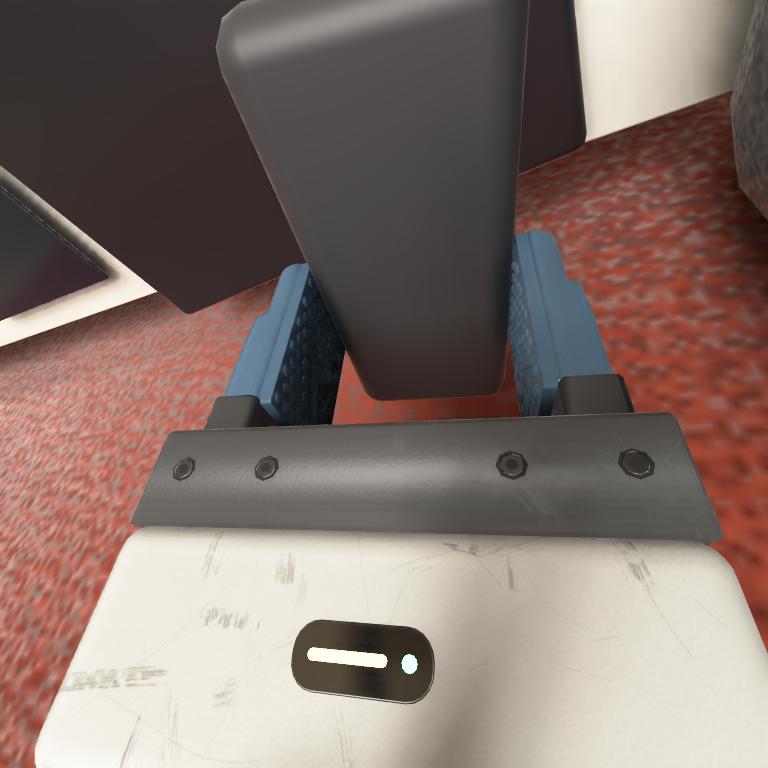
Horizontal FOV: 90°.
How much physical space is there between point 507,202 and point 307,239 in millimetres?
51

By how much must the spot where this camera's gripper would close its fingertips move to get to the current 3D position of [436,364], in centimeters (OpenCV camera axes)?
(0.8, 2.2, 1.3)

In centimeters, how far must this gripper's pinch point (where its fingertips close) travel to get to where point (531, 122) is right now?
13.1

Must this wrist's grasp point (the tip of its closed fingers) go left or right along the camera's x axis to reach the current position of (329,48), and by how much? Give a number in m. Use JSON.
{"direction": "left", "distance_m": 0.021}

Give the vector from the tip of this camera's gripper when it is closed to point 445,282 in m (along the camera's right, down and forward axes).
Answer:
(0.007, 0.000, -0.018)

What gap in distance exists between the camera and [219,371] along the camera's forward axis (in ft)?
1.078

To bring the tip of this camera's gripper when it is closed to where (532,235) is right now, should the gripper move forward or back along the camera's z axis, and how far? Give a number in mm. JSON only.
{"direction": "back", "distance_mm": 25}

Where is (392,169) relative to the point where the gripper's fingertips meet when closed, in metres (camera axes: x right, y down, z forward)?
(-0.009, -0.018, -0.042)

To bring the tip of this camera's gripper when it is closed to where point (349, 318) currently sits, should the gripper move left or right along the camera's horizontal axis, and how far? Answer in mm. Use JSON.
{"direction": "left", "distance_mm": 22}

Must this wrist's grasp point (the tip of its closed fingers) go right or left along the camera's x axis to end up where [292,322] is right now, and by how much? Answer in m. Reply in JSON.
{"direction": "left", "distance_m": 0.036}

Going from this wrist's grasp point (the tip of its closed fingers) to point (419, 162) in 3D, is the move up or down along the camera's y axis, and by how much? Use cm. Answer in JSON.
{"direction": "up", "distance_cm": 1.9}

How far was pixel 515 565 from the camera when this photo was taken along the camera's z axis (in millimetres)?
52

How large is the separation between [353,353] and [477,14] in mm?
96

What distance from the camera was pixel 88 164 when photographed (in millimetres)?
224

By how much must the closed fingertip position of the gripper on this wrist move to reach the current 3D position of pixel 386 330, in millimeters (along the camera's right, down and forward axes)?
(-10, 11, 1)

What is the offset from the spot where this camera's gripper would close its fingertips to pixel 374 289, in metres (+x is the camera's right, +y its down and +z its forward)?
(-0.014, 0.001, -0.014)

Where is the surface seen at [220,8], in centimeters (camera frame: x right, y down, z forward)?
(-6.9, -15.9, 16.3)

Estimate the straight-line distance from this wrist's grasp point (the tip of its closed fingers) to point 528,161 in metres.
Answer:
0.133

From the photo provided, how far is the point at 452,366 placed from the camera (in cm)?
14.1

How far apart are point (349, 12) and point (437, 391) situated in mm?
115
